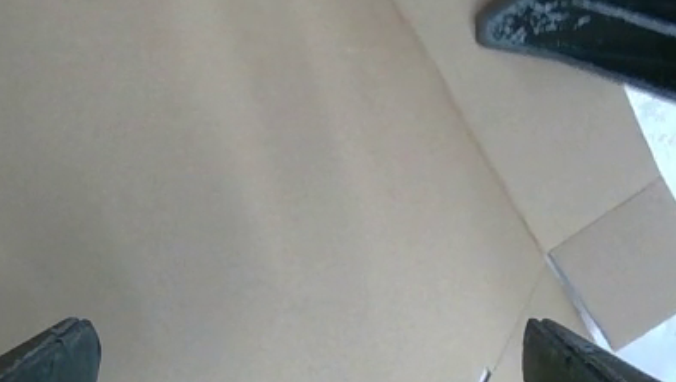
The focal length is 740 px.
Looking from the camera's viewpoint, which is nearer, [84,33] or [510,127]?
[84,33]

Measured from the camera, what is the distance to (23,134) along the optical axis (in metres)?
0.174

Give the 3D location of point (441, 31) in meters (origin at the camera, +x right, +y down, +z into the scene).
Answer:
(0.037, -0.057, 0.274)

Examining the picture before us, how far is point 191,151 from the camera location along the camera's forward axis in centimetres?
20.5

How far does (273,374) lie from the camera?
220 millimetres

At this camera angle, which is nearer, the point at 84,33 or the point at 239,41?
the point at 84,33

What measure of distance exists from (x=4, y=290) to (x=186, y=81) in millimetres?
74

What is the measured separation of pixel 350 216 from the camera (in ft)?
0.807

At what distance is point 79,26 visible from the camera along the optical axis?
0.186m

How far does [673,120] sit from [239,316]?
30.9 centimetres

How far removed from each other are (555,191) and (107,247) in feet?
0.623

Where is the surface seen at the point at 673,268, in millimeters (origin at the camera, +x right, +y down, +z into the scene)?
(140, 33, 314)

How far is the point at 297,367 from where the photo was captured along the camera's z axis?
0.226m

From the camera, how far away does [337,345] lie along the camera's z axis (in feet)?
0.782

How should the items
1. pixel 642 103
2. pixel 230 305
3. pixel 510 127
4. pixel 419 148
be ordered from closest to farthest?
pixel 230 305
pixel 419 148
pixel 510 127
pixel 642 103

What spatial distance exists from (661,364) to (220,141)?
0.977ft

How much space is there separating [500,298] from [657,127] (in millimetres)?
170

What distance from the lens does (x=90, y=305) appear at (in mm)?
182

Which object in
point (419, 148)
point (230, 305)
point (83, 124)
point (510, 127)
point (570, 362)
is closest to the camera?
point (570, 362)

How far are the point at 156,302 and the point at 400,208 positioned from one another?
100mm

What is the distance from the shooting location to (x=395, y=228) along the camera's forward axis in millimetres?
260

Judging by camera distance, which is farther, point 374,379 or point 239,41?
point 374,379

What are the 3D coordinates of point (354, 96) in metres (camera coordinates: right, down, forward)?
(0.005, -0.031, 0.250)
